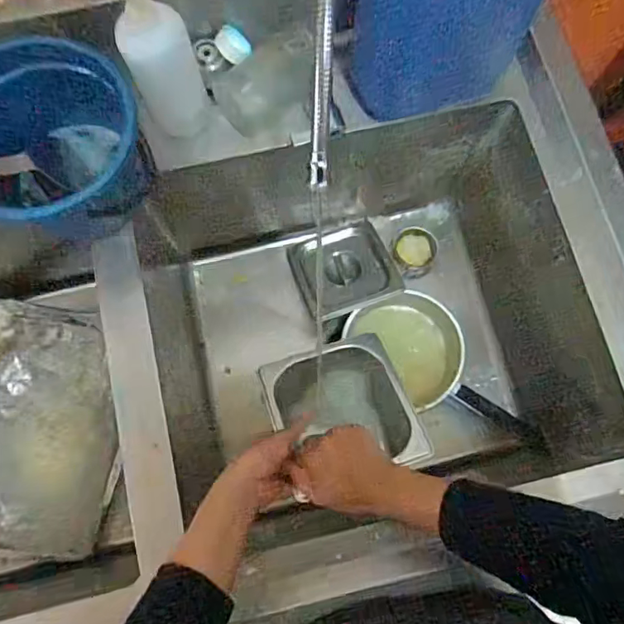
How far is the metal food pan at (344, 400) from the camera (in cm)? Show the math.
Edge pixels: (274, 430), (402, 387)
Physical size ~ 16.6 cm
Apparent size = sqrt((402 - 274)**2 + (430 - 387)**2) = 135 px
Focal length ~ 510 px
Distance = focal length * physical size / apparent size = 510 * 16.6 / 135 = 62.7 cm
